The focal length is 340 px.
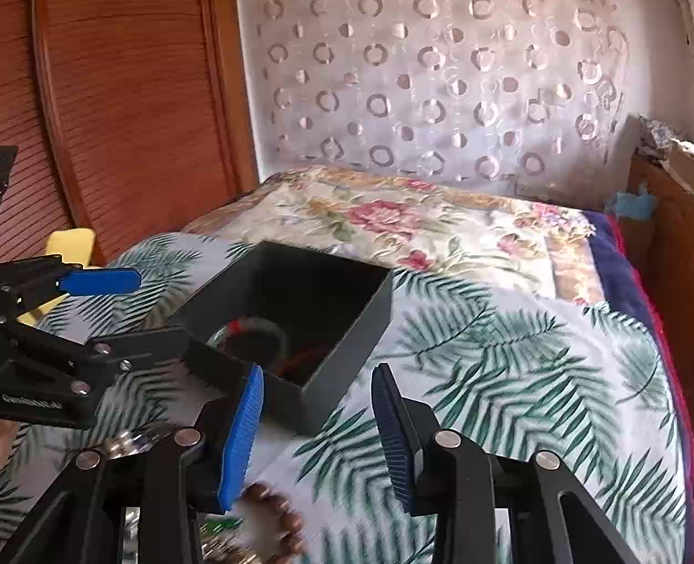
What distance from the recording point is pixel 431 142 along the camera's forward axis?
73.29 inches

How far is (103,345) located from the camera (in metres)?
0.117

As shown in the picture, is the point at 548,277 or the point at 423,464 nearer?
the point at 423,464

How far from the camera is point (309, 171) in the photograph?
4.622 feet

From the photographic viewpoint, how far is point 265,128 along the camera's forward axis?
2.145 metres

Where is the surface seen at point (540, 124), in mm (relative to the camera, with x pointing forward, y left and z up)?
(1544, -1106, 878)

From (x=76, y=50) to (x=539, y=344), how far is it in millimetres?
1150

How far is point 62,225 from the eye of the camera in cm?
69.1

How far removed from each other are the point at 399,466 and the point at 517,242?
103.8 centimetres

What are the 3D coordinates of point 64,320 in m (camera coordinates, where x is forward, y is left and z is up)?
(0.305, 0.338, -0.045)

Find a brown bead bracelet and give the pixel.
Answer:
(279,529)

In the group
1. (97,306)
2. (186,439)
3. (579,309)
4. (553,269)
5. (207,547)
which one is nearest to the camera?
(186,439)

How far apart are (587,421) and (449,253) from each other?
754 millimetres

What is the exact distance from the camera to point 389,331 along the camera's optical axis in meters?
0.283

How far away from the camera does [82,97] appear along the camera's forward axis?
0.620 m

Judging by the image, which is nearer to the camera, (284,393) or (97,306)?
(284,393)

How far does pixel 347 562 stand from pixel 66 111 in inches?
41.38

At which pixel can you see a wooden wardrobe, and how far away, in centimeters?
[70, 82], 56.0 centimeters

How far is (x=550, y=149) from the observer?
1.590 m
